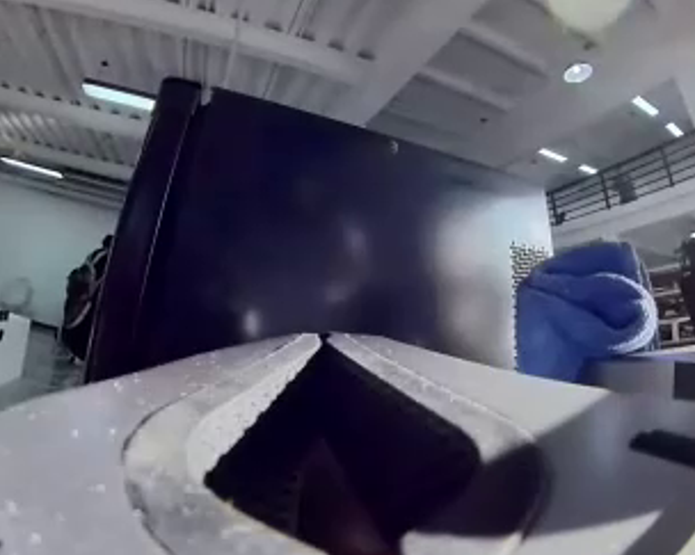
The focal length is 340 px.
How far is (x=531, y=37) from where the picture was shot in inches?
102.86

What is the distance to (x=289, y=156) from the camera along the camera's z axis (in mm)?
242

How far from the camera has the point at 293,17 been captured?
6.012 ft

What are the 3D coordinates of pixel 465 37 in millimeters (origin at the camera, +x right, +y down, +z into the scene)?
(1212, -2241, 2716)

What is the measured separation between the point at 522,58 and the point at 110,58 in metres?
4.108

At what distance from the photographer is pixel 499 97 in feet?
11.979

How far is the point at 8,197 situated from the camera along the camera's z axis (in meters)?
3.682

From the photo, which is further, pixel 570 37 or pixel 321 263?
pixel 570 37

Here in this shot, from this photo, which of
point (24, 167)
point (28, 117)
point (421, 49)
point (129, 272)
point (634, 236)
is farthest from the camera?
point (634, 236)

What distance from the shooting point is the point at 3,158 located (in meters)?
3.530

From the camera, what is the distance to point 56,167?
390.5cm

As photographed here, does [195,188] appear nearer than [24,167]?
Yes

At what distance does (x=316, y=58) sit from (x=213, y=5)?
0.826 meters

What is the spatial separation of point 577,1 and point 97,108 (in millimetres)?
5100

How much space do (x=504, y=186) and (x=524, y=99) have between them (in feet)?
14.370

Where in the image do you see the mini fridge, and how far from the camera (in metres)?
(277, 252), 0.232 metres

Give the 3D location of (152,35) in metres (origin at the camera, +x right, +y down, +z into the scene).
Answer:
(-1.532, -1.782, 1.957)

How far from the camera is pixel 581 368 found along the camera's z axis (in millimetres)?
185
